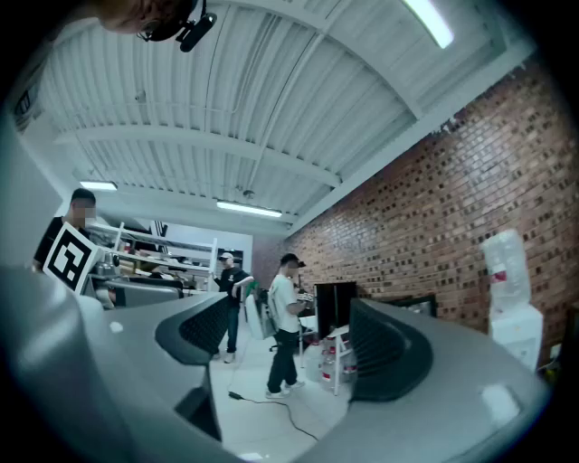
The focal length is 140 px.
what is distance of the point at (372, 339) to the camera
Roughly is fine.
5 centimetres
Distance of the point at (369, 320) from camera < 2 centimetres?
nope
